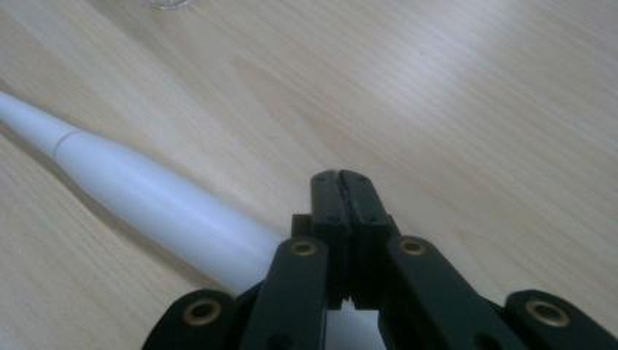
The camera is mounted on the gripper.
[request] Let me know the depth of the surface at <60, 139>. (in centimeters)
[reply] 13.2 cm
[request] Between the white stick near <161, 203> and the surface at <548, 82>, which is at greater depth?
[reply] The surface at <548, 82>
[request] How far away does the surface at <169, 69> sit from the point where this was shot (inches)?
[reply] 6.6 in
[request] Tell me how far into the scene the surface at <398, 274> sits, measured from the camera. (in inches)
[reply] 2.5 in
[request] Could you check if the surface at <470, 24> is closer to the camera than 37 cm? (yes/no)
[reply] Yes
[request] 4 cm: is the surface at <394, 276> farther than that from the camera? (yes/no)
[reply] Yes
